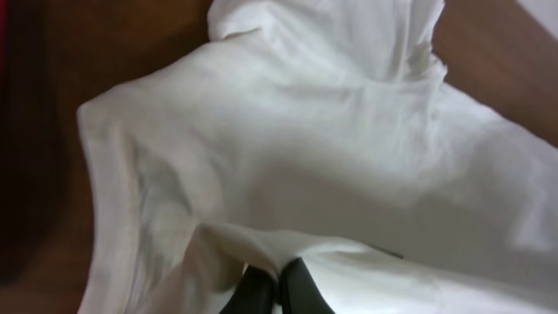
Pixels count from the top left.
Question: Seen from the camera, which is farther off, the surface at (252, 200) or the surface at (275, 292)?
[A] the surface at (252, 200)
[B] the surface at (275, 292)
Answer: A

Question: how much behind the surface at (391, 254) is the surface at (448, 31)
[A] 78 mm
[B] 54 mm
Answer: A

Question: closer one? the cloth near (331, 131) / the surface at (481, 122)
[A] the cloth near (331, 131)
[B] the surface at (481, 122)
Answer: A

Question: The surface at (274, 12) or the surface at (197, 156): which one is farther away from the camera?
[A] the surface at (197, 156)
[B] the surface at (274, 12)
Answer: B

Question: Quick check: how far is the cloth near (331, 131) from the surface at (391, 254)?
[A] 203 mm
[B] 115 mm
[C] 357 mm
Answer: B

